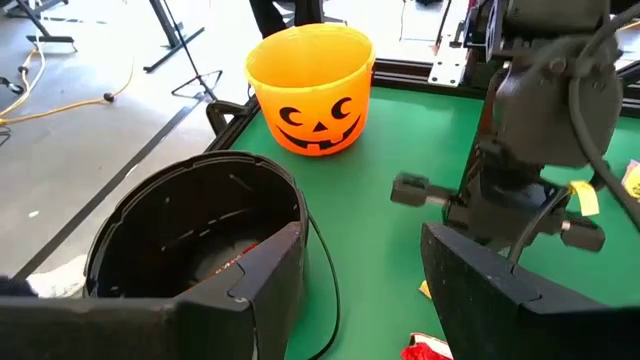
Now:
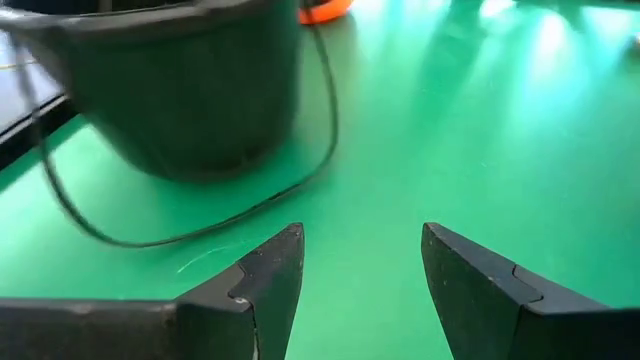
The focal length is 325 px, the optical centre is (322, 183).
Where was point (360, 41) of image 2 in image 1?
[367, 175]
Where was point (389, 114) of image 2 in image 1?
[387, 272]
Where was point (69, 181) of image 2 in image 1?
hidden
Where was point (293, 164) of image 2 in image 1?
[305, 330]
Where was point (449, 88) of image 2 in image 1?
hidden
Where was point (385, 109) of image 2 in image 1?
[384, 265]
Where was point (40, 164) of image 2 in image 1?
hidden
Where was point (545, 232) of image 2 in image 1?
out of view
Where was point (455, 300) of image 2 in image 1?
on the gripper
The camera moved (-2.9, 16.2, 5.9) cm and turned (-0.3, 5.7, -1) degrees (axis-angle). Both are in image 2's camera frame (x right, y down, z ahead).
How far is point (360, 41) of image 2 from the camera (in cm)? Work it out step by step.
Match in image 1: (367, 175)
Lens distortion: small
With the camera's turn undone = (367, 175) rotated by (0.3, -5.7, 1) degrees = (335, 174)
Disparity in y = 174 - 41 = 133 px
Pixels from centre = 174 - 183 = -9 px
Depth = (focal length × move down - pixels from centre × move ahead) / disparity = (325 × 16.2 - (-9) × 5.9) / 133 = (5265 - (-53.1)) / 133 = 5318.1 / 133 = 40.0 cm
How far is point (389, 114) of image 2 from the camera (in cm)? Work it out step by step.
Match in image 1: (387, 272)
Lens distortion: small
With the camera's turn undone = (387, 272) rotated by (0.3, -5.7, 1) degrees = (352, 270)
Disparity in y = 270 - 114 = 156 px
Pixels from centre = 270 - 183 = 87 px
Depth = (focal length × move down - pixels from centre × move ahead) / disparity = (325 × 16.2 - 87 × 5.9) / 156 = (5265 - 513.3) / 156 = 4751.7 / 156 = 30.5 cm
